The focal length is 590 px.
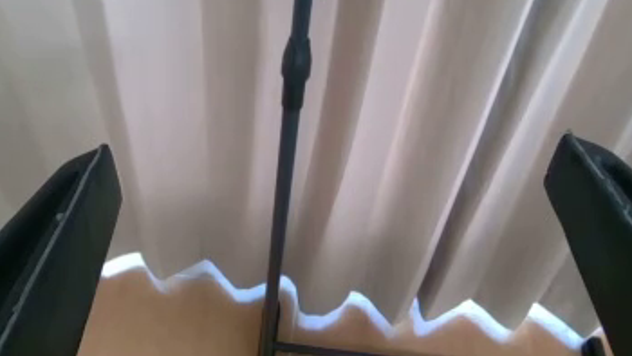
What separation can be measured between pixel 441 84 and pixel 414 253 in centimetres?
39.1

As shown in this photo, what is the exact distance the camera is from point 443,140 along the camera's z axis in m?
1.01

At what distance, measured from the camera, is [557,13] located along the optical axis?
2.645 ft

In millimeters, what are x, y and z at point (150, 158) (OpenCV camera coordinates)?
(-311, -37, 1100)

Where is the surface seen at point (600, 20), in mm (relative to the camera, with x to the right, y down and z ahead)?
(416, -230, 880)

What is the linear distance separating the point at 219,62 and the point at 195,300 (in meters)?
0.67

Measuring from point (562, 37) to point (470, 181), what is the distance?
0.32 metres

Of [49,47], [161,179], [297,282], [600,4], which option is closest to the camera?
[600,4]

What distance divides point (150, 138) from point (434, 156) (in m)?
0.51

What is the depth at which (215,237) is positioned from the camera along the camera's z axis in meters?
1.29

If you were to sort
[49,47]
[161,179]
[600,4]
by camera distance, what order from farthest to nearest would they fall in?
[161,179], [49,47], [600,4]

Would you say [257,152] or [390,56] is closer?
[390,56]

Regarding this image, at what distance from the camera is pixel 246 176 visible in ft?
3.63

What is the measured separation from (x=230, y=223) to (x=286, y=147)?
1.594 feet

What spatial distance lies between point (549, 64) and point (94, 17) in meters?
0.68

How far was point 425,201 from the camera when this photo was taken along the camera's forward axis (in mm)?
1111

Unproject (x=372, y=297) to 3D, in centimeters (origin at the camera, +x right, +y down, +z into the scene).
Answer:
(13.0, 27.5, 136.4)

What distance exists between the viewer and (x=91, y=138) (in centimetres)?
111.6

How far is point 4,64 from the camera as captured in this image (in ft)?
3.28

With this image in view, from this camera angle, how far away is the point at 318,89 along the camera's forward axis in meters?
0.96

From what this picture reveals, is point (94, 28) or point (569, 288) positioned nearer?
point (94, 28)

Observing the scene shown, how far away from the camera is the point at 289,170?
81.4 cm

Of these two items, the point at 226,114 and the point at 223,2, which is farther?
the point at 226,114
